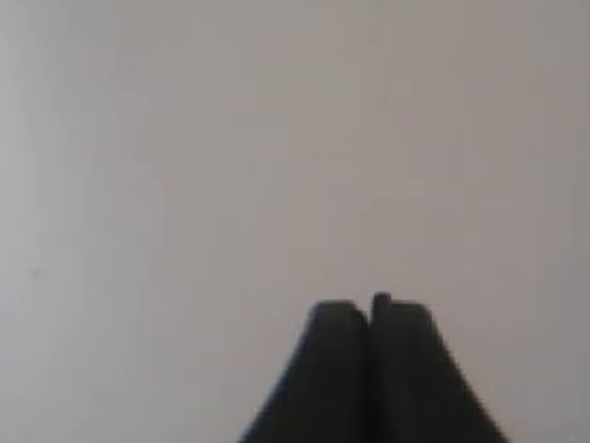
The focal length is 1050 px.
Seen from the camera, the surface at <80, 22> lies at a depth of 0.362 m.
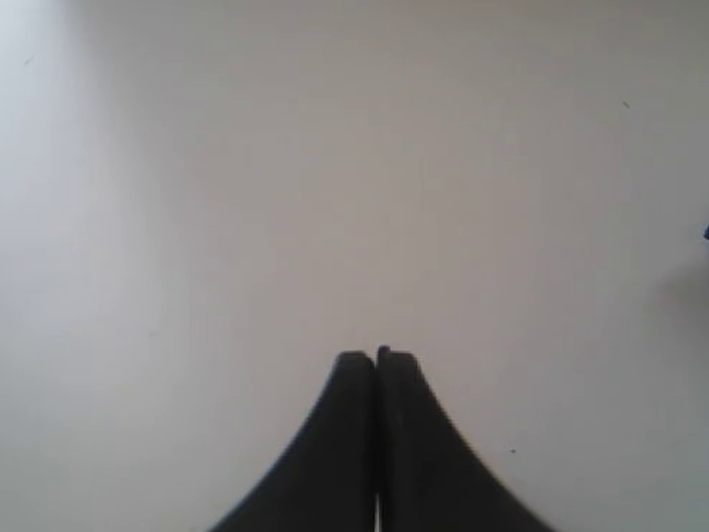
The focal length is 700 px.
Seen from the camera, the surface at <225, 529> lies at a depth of 0.070 m.
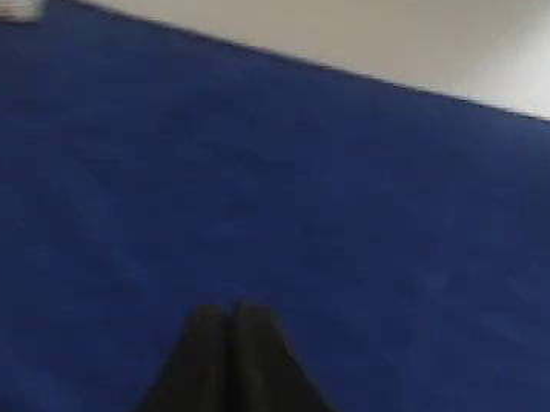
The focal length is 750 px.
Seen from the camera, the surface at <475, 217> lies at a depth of 0.386 m.
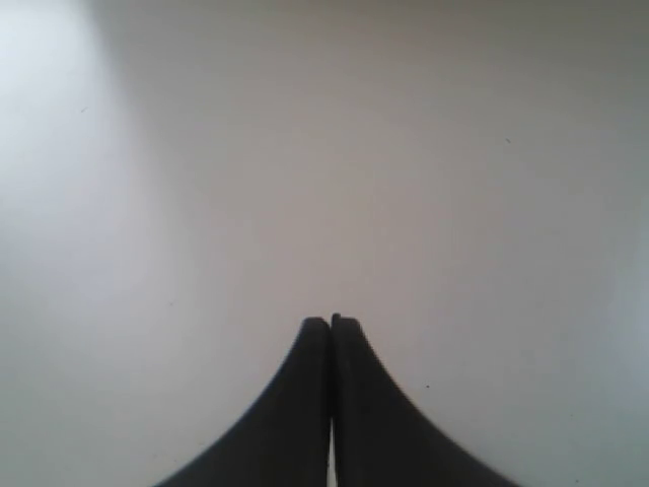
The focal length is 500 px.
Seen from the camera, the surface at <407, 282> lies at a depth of 0.292 m.
